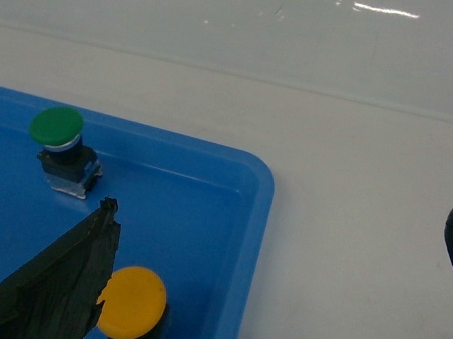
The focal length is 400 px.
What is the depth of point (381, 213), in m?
0.359
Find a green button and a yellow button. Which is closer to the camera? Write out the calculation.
Green button: at (55, 126), depth: about 29.2 cm
Yellow button: at (133, 295), depth: about 21.7 cm
Compare the depths: 21.7 < 29.2
Closer: yellow button
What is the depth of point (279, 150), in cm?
40.0
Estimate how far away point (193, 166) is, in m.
0.357
